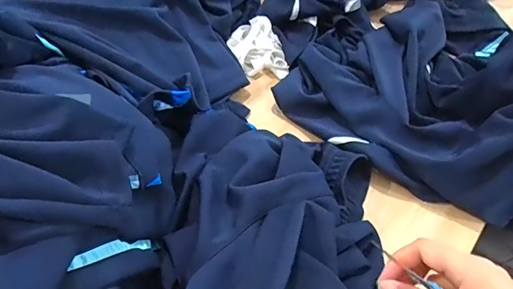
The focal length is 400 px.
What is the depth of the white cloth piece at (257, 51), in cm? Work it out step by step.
Opposite edges: (249, 20), (284, 77)
Real span: about 11.1 cm
Apparent span = sqrt((284 - 249)^2 + (77 - 20)^2) = 67 px
Distance from the camera = focal length * real span / apparent span = 400 * 11.1 / 67 = 66.3 cm
